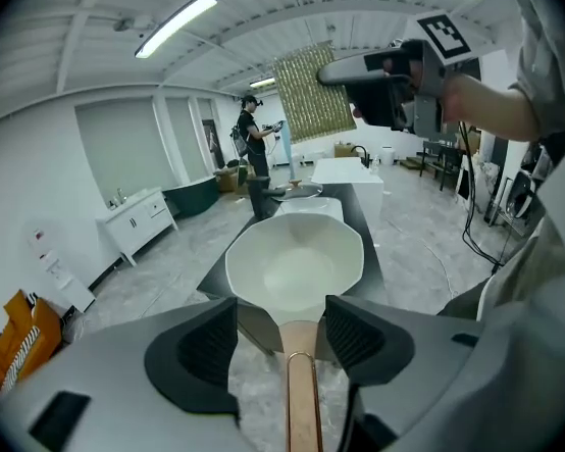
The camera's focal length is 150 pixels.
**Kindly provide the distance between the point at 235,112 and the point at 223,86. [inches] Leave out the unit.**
51.9

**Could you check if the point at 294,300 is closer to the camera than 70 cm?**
yep

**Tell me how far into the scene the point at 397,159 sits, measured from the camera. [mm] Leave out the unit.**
4467

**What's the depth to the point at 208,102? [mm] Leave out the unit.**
3384

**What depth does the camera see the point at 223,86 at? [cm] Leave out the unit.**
295.0

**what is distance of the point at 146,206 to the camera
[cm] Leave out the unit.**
189.4

